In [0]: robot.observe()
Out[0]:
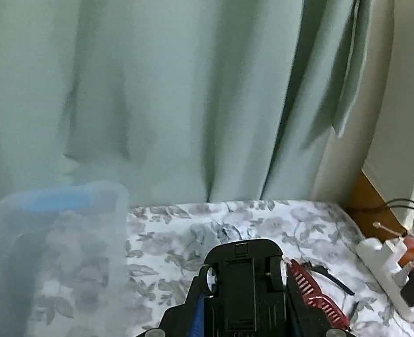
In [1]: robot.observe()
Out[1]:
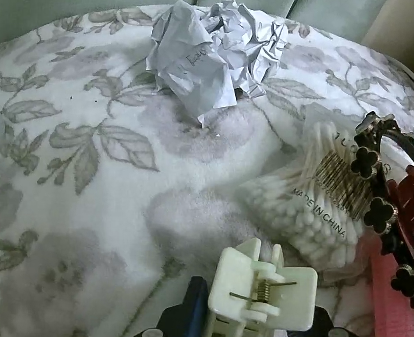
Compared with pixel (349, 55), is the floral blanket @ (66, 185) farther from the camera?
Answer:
nope
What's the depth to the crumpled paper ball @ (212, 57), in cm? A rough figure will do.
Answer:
14 cm
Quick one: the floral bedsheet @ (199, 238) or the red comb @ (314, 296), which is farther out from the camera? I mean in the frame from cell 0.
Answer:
the floral bedsheet
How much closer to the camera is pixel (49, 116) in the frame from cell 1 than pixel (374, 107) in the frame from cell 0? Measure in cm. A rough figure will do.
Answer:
28 cm
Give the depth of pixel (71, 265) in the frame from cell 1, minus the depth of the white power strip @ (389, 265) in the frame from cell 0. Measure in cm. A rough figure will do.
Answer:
-24 cm
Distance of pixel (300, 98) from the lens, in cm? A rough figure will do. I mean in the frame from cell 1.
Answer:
21 cm
